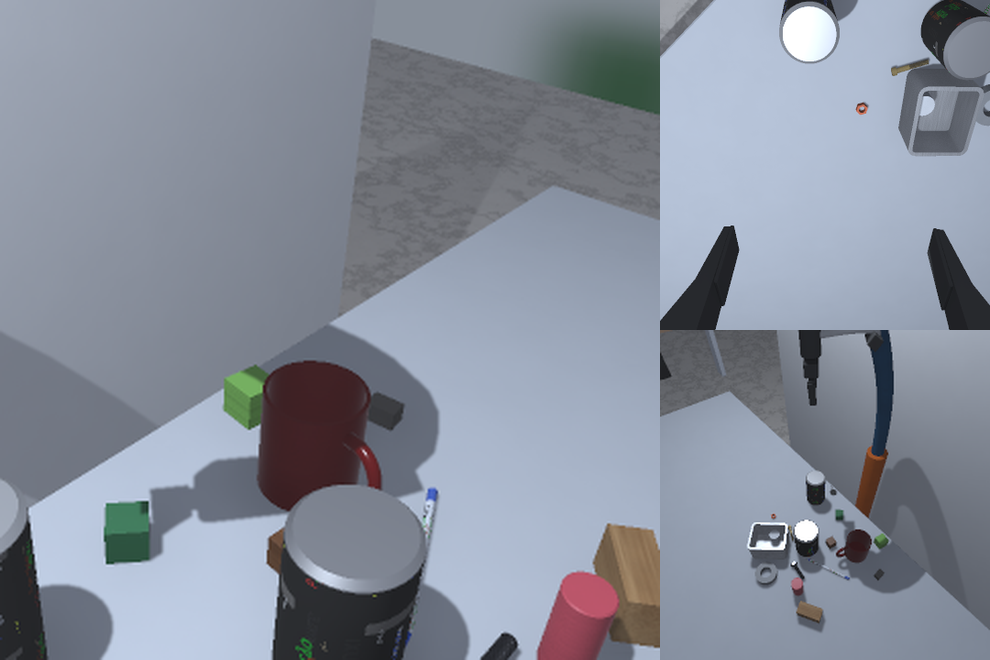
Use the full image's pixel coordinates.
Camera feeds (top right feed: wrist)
distance from camera to the bolt at (909, 67) = 540 mm
est. distance the nut at (862, 111) to the cylinder at (927, 104) = 100 mm
the nut at (862, 111) z-depth = 584 mm
the cylinder at (927, 104) distance to camera = 547 mm
